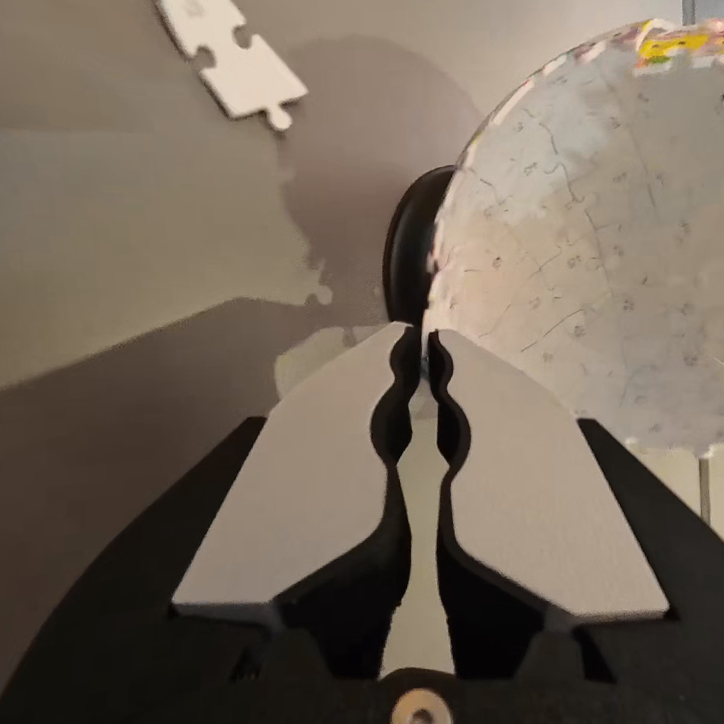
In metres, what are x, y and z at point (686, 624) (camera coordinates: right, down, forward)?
(0.040, 0.032, 0.056)

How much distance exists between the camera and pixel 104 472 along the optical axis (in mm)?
130

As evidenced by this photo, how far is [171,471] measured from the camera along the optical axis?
5.46 inches

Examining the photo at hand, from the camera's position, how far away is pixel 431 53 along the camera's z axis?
7.43 inches

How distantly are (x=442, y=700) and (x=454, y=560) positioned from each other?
0.80 inches

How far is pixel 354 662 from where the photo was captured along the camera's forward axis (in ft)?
0.555

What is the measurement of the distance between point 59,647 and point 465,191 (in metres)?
0.127

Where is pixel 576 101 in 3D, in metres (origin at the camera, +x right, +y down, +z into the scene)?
(0.054, -0.064, 0.119)

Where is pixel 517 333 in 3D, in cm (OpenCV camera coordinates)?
(4.8, -0.8, 14.8)

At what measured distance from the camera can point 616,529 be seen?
0.224ft

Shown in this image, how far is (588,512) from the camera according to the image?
0.071 m

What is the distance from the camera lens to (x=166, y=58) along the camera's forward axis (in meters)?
0.135

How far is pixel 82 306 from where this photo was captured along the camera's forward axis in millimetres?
126

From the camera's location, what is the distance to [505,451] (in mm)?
84
